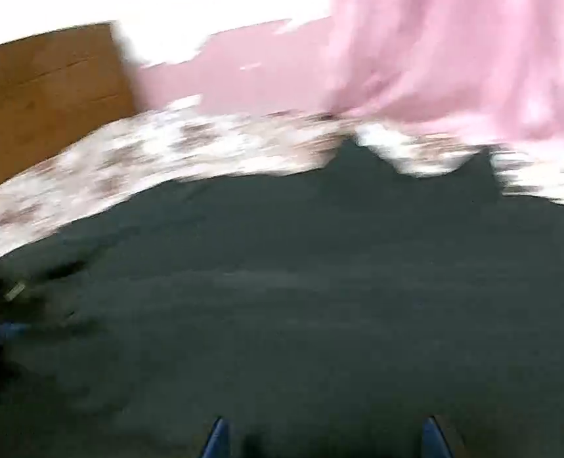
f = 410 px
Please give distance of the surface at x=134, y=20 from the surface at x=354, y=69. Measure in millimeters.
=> Roughly 804 millimetres.
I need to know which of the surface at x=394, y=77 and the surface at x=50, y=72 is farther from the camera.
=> The surface at x=50, y=72 sits farther back.
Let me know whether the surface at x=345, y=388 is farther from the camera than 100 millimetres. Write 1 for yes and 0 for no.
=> 1
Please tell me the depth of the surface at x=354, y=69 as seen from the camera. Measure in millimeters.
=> It's about 922 millimetres away.
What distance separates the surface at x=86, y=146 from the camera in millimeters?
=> Close to 1015 millimetres.
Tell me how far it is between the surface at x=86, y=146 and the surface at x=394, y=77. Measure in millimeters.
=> About 812 millimetres.
